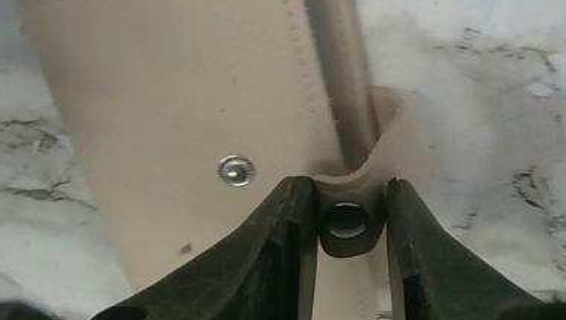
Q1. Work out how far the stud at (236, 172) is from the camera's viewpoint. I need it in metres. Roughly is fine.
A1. About 0.16 metres.

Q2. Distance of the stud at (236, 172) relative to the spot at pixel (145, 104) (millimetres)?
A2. About 27 millimetres.

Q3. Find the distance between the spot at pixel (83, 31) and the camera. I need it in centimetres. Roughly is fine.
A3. About 16 centimetres.

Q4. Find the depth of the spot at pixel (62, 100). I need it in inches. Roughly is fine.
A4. About 7 inches.

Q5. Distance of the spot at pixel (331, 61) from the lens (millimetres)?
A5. About 156 millimetres.

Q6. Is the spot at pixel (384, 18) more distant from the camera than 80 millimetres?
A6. Yep.

